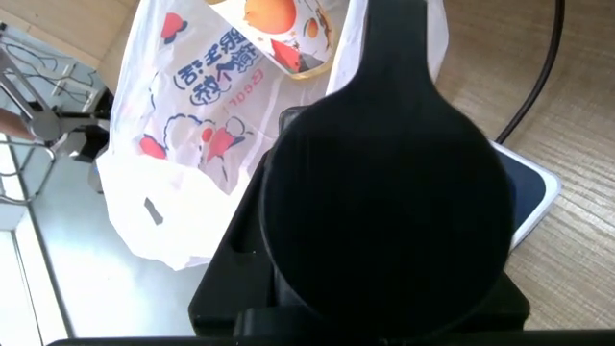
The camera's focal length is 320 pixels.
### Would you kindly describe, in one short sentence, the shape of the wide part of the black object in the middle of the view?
It is rounded, almost like a circle.

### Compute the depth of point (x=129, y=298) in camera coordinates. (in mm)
Maybe 1547 mm.

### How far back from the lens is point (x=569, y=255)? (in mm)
Maybe 190 mm.

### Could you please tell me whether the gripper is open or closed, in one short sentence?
It isn't clear from this view whether the gripper is open or closed.

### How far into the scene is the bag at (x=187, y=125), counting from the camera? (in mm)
Maybe 371 mm.

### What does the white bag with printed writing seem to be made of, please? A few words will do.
Thin, slightly see-through plastic

